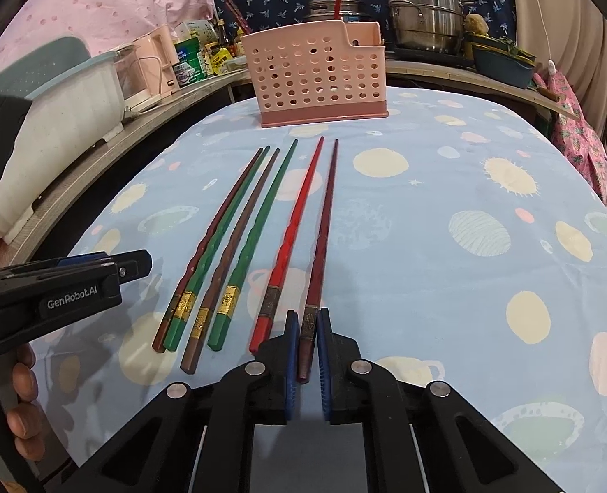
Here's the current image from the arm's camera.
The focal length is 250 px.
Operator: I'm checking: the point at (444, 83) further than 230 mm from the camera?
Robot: yes
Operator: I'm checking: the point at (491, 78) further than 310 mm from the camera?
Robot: yes
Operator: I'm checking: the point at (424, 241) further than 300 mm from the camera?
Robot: no
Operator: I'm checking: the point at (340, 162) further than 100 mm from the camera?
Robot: yes
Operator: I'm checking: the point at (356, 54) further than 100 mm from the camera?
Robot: yes
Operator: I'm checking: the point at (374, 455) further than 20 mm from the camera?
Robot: yes
